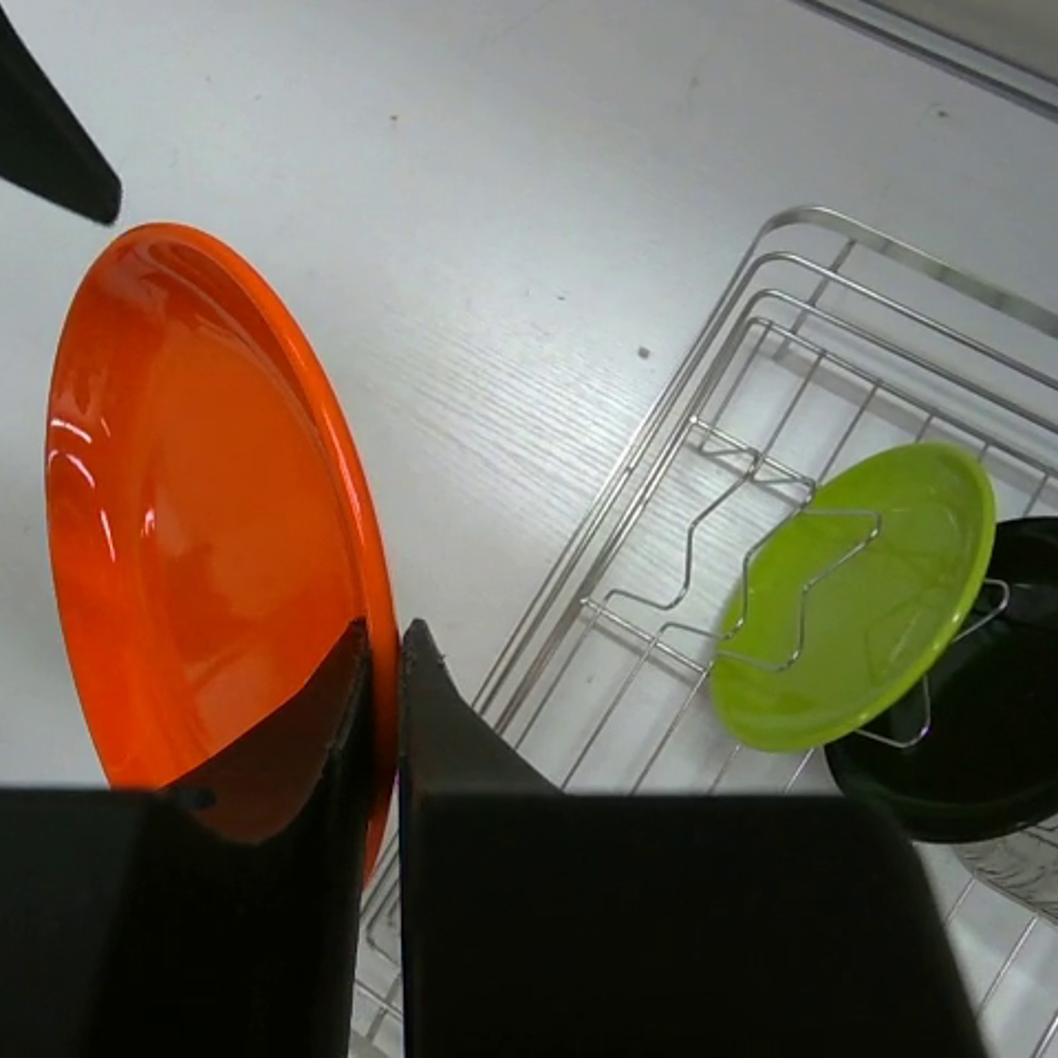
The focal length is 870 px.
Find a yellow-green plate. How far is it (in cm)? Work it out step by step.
Pixel: (860, 589)
Edge pixels: (726, 726), (981, 470)
Apparent size = sqrt((981 - 726)**2 + (726 - 470)**2) = 361 px
Physical size ~ 14.5 cm
Distance from the camera = focal length * physical size / apparent size = 870 * 14.5 / 361 = 34.9 cm
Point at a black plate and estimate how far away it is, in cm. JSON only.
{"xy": [1032, 693], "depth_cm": 32.9}
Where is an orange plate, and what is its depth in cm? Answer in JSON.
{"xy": [214, 530], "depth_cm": 20.6}
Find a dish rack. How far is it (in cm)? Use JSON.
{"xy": [847, 347], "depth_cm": 45.4}
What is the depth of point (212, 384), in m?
0.191
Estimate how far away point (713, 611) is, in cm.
45.1
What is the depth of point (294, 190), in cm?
51.7
